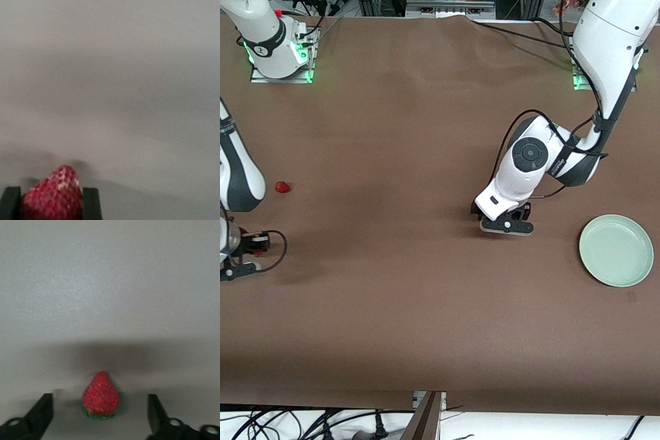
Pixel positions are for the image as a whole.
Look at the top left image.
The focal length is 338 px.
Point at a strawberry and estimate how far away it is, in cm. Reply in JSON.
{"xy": [53, 211], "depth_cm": 13.8}
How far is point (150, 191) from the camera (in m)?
0.168
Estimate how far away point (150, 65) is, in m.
0.154
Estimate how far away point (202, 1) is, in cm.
14.6
